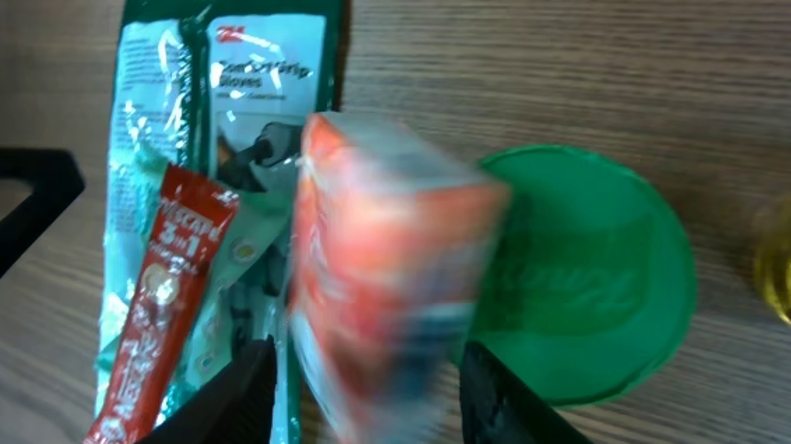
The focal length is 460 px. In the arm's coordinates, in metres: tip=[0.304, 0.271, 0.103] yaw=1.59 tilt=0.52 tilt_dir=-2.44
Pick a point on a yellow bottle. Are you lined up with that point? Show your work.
Yellow bottle: at (786, 261)
Going straight down, the gripper lands at: (455, 266)
Offset right in the image ≈ 0.109 m
Offset up in the image ≈ 0.013 m
Image right, in the arm's axes = (cos(yaw), sin(yaw)) = (cos(1.59), sin(1.59)) = (-0.019, 1.000)
Image up, in the arm's axes = (-sin(yaw), cos(yaw)) = (-1.000, -0.019)
Move = offset right × image right + offset up × image up = 0.109 × (-0.019, 1.000) + 0.013 × (-1.000, -0.019) = (-0.015, 0.109) m
Goal = tip + move = (0.304, 0.271) + (-0.015, 0.109) = (0.289, 0.380) m
Distance to move = √((-0.015)² + 0.109²) = 0.110 m
Lined up (within 0.02 m)? 0.110 ≥ 0.02, so no
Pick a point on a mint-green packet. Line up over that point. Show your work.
Mint-green packet: at (229, 24)
Going straight down, the gripper lands at: (455, 266)
Offset right in the image ≈ -0.110 m
Offset up in the image ≈ 0.115 m
Image right, in the arm's axes = (cos(yaw), sin(yaw)) = (cos(1.59), sin(1.59)) = (-0.019, 1.000)
Image up, in the arm's axes = (-sin(yaw), cos(yaw)) = (-1.000, -0.019)
Move = offset right × image right + offset up × image up = -0.110 × (-0.019, 1.000) + 0.115 × (-1.000, -0.019) = (-0.113, -0.112) m
Goal = tip + move = (0.304, 0.271) + (-0.113, -0.112) = (0.191, 0.159) m
Distance to move = √((-0.113)² + (-0.112)²) = 0.159 m
Lined up before the move (within 0.02 m)? 0.159 ≥ 0.02, so no
